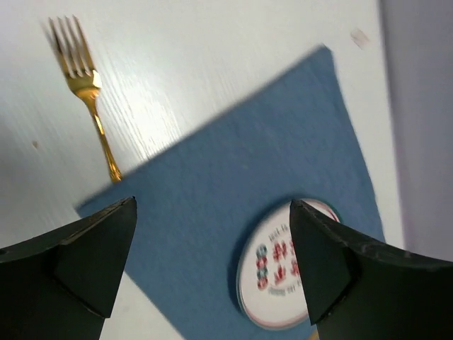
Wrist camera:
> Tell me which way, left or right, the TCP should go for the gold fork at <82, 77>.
Easy: left.
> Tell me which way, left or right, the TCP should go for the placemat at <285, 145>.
Easy: right.
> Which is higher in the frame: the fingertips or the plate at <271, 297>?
The fingertips are higher in the frame.
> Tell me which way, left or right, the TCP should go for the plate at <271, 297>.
Easy: right.
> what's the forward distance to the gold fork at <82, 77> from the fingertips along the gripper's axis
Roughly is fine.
Looks like 14cm.
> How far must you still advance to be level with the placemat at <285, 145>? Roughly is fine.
About 18cm.
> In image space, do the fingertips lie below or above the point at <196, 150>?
The fingertips appear below the point at <196, 150> in the picture.
